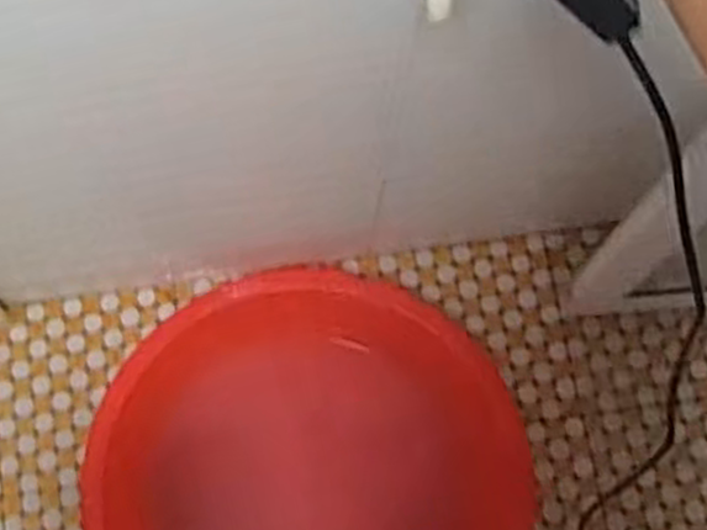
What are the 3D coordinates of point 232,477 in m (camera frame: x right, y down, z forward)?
(-0.174, 0.304, 1.340)

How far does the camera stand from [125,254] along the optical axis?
58.52 inches

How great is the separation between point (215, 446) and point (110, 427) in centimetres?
15.3

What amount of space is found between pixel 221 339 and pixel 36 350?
336mm

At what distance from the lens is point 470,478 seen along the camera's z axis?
137.3 centimetres

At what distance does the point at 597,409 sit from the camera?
1457mm

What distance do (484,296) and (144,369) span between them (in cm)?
54.3

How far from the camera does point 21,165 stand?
1.390 m

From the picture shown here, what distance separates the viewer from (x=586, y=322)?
1.497 m

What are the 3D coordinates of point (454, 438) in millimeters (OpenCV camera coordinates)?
(143, 251, 1381)

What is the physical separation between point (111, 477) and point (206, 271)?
0.386 m

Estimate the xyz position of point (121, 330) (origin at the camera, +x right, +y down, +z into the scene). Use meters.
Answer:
(-0.366, 0.104, 1.474)

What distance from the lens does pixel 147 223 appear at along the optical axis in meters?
1.471

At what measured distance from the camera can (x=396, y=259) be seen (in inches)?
61.00

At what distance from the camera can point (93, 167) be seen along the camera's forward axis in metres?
1.414

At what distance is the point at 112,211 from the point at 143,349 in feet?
0.829

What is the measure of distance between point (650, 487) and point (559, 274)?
0.344 metres

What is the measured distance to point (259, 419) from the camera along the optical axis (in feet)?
4.451
